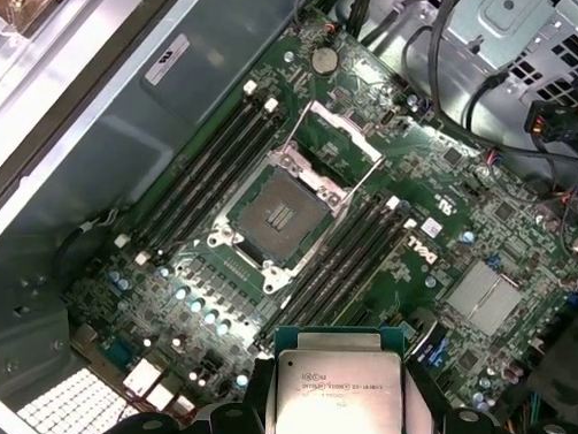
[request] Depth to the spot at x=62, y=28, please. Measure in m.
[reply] 0.383
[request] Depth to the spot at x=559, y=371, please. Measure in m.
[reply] 0.293
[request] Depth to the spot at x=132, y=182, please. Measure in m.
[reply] 0.333
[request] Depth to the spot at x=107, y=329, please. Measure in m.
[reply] 0.351
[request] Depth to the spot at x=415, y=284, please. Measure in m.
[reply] 0.346
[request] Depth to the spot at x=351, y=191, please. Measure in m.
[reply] 0.320
